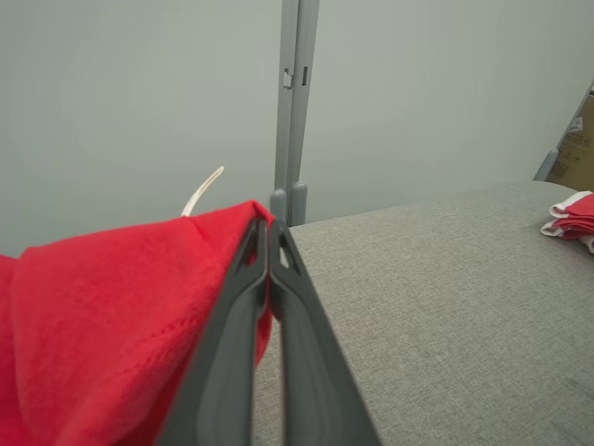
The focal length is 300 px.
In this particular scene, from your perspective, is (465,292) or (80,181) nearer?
(465,292)

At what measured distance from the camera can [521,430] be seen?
0.21 metres

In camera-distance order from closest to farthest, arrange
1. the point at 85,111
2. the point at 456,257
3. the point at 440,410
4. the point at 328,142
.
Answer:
the point at 440,410
the point at 456,257
the point at 85,111
the point at 328,142

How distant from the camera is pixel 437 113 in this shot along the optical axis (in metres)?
0.75

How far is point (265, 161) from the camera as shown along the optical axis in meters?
0.62

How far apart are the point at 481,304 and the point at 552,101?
0.90 meters

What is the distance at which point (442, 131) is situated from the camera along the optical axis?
2.606 feet

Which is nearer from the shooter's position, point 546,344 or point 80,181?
point 546,344

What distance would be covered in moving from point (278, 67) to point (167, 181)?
0.956 ft

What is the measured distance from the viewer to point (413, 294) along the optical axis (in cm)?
29.7

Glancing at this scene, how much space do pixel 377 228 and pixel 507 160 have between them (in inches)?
31.74

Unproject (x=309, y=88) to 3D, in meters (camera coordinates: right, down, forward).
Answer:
(0.023, -0.259, 0.582)

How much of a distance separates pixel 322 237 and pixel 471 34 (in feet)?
2.03

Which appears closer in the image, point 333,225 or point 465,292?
point 465,292

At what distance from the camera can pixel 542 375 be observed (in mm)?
245

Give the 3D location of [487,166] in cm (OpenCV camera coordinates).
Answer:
(55.8, -16.8, 94.7)

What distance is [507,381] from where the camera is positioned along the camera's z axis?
0.24 m

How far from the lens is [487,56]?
713 mm

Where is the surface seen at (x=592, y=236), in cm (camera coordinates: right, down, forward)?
(33.9, 1.6, 37.5)

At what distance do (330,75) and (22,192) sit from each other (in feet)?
1.95

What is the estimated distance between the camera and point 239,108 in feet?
1.75

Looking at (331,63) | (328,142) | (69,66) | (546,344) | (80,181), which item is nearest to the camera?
(546,344)

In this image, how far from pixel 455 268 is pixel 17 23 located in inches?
24.42
